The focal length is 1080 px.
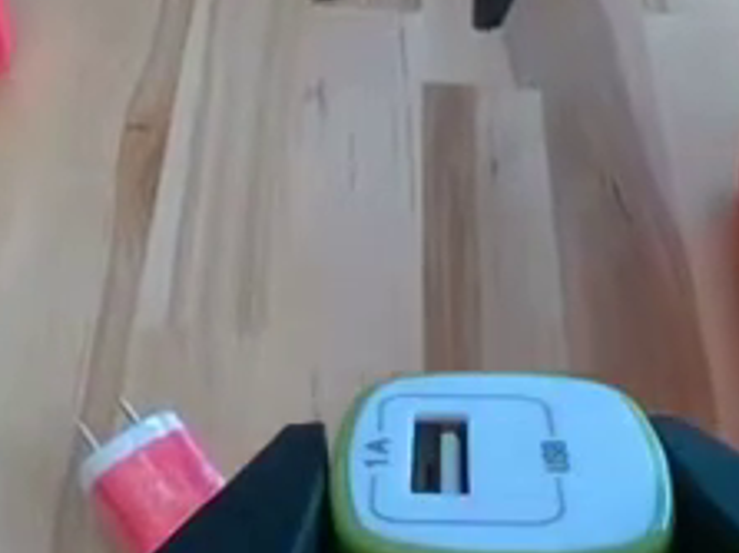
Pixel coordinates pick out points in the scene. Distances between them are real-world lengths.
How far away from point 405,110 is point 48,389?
0.521 ft

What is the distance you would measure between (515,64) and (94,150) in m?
0.157

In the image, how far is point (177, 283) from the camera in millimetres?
336

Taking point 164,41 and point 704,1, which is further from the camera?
point 704,1

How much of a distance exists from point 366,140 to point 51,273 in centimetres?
11.5

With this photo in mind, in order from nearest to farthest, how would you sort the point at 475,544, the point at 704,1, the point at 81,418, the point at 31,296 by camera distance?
1. the point at 475,544
2. the point at 81,418
3. the point at 31,296
4. the point at 704,1

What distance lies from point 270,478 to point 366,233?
0.863ft

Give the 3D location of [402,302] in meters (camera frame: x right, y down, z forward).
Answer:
(0.011, 0.008, 0.336)

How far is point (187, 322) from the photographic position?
32.8 centimetres

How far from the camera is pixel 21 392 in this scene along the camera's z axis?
310 mm

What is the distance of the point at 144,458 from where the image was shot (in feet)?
0.875

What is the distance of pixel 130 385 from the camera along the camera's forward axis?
313 millimetres

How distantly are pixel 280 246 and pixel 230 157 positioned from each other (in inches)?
1.66

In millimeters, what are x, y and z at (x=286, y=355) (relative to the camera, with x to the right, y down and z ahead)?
(-24, 24, 322)

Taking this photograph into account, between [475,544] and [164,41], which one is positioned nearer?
[475,544]

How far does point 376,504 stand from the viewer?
8.8 centimetres

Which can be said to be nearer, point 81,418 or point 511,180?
point 81,418

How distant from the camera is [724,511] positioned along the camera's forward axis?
0.270ft

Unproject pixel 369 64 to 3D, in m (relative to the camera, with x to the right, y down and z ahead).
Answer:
(0.000, -0.079, 0.399)

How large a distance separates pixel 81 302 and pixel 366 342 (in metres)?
0.088

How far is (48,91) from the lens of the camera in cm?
38.3

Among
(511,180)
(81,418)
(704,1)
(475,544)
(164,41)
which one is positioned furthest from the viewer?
(704,1)

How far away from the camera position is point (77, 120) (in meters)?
0.375
